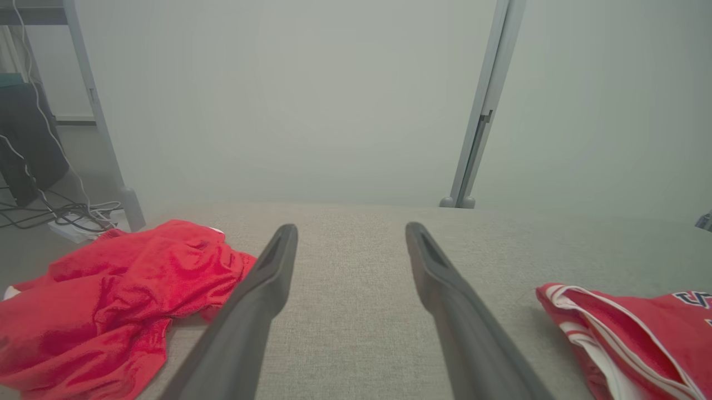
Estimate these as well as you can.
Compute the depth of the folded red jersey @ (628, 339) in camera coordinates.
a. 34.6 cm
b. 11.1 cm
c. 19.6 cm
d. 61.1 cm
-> c
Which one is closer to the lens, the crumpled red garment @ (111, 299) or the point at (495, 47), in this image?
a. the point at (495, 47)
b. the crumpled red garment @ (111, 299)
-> b
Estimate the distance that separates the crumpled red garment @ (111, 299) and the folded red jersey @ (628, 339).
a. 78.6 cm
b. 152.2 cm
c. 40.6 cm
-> c
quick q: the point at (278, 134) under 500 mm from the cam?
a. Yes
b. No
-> b
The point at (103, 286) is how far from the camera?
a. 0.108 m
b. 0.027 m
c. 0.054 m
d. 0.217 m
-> d
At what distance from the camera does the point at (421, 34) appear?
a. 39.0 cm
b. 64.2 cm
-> b
